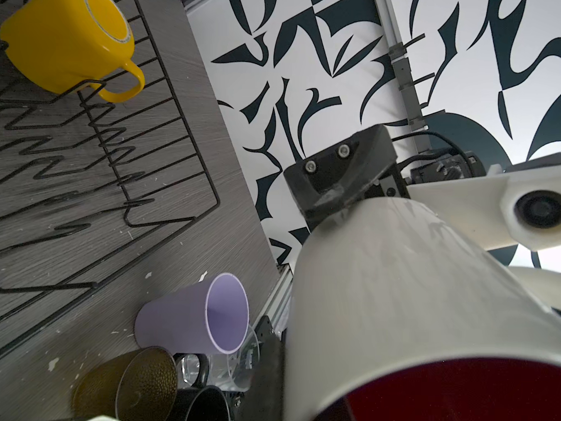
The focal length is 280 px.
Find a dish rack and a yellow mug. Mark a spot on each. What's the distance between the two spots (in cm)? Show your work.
Dish rack: at (31, 182), depth ≈ 29.7 cm
Yellow mug: at (67, 35), depth ≈ 27.2 cm
Difference in the image plane ≈ 14.6 cm
Depth difference = 29.7 - 27.2 = 2.5 cm
Total distance = √(difference in the image plane² + depth difference²) = √(14.6² + 2.5²) = 14.8 cm
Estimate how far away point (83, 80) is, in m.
0.310
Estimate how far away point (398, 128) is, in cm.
68.0
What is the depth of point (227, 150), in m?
0.703
